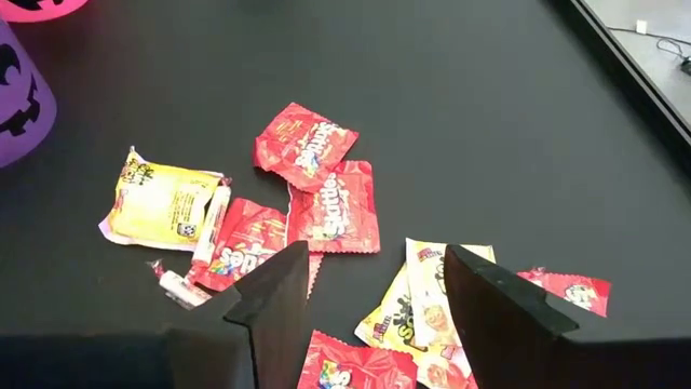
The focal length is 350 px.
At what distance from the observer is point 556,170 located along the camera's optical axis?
32.9 cm

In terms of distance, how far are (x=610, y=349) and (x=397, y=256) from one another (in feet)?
0.744

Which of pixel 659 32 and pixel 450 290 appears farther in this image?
pixel 659 32

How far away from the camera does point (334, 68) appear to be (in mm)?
356

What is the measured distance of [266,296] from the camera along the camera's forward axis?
0.232 feet

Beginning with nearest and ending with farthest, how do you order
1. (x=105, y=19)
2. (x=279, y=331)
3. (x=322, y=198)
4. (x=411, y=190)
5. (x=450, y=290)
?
(x=279, y=331), (x=450, y=290), (x=322, y=198), (x=411, y=190), (x=105, y=19)

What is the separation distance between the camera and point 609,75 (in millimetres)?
401

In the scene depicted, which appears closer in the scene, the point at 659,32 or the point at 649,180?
the point at 649,180

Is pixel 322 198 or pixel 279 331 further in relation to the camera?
pixel 322 198

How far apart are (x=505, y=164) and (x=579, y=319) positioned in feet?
0.945

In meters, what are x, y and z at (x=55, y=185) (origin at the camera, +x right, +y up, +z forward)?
(-0.226, 0.008, 0.266)

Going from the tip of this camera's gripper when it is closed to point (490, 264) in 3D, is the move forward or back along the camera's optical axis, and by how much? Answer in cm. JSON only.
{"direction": "back", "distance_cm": 2.3}

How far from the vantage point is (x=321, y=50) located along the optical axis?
366 millimetres

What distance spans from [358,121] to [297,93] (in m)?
0.066

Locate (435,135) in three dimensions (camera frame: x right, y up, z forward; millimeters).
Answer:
(81, 57, 332)

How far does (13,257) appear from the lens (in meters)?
0.239

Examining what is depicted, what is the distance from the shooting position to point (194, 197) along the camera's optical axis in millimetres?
260

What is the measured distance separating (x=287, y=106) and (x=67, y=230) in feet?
0.647

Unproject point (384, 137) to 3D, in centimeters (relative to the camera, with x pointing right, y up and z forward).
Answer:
(3.2, 5.3, 32.3)

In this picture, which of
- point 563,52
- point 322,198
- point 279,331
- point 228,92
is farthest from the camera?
point 563,52

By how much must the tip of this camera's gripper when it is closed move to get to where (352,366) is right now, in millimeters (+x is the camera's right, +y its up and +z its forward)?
(-9, -92, 117)

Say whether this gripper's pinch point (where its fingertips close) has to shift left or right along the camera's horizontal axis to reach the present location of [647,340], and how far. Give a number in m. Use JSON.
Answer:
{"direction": "right", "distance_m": 0.025}

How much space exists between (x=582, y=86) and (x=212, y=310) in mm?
453

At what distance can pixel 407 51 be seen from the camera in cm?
38.1

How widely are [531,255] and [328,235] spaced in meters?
0.166

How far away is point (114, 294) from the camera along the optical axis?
0.236 metres

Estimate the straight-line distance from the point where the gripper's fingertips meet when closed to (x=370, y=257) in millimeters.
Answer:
162
